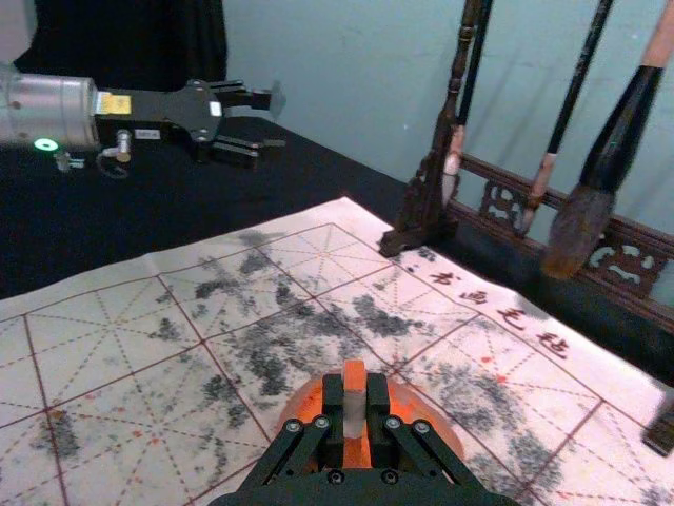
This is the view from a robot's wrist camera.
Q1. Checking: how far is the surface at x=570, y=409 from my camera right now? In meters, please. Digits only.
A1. 0.266

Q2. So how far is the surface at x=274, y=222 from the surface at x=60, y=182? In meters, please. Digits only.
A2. 0.289

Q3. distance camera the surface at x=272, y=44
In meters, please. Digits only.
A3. 0.753

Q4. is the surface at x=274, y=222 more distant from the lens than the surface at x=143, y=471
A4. Yes

